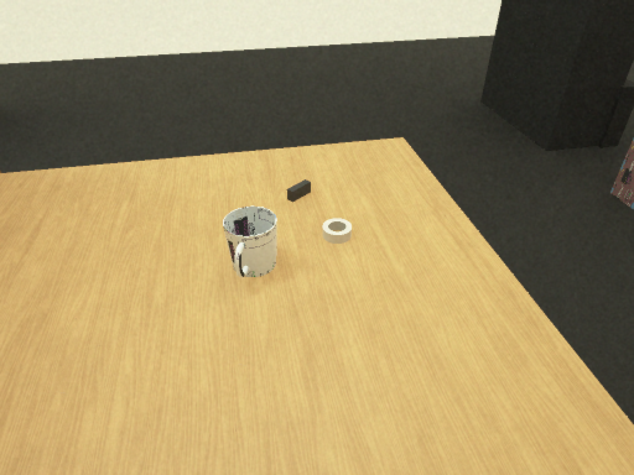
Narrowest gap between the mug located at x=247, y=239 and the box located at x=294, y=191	157 mm
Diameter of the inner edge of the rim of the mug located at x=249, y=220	81 mm
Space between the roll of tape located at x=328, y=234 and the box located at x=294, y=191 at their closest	112 mm
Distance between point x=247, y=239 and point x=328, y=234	170 mm
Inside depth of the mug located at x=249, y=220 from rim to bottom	82 mm
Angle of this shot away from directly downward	53 degrees
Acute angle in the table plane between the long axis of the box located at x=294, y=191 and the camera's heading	43 degrees
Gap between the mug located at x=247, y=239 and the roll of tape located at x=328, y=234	96 mm
